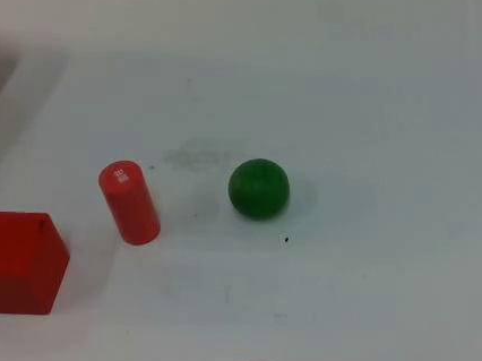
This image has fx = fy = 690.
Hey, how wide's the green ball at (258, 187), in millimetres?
43 millimetres
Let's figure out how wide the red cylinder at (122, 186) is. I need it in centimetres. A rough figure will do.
3 centimetres
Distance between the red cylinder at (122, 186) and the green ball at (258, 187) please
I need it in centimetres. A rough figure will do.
9 centimetres
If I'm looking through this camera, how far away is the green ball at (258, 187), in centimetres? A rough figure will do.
48 centimetres
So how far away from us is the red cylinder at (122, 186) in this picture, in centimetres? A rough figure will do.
45 centimetres
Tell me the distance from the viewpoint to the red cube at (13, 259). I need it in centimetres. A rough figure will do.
43 centimetres
